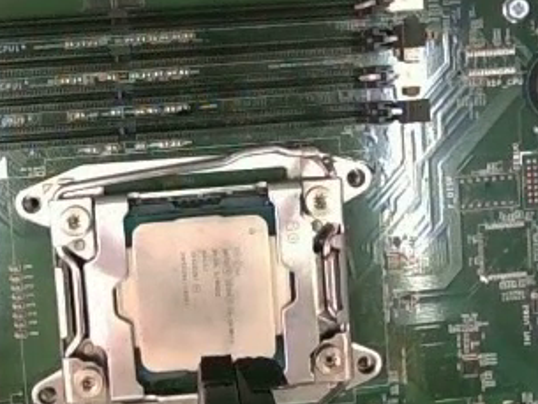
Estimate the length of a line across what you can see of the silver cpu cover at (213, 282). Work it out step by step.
Physical size ≈ 8.2 cm
Opposite edges: (58, 298), (346, 270)
Apparent size = sqrt((346 - 58)^2 + (298 - 270)^2) = 289 px
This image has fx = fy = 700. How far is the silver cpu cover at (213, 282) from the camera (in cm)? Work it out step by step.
Depth = focal length * physical size / apparent size = 700 * 8.2 / 289 = 19.9 cm
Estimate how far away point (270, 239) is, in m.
0.199
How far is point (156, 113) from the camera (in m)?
0.200
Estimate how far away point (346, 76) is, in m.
0.202
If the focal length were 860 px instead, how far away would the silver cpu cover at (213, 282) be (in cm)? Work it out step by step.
Depth = focal length * physical size / apparent size = 860 * 8.2 / 289 = 24.4 cm
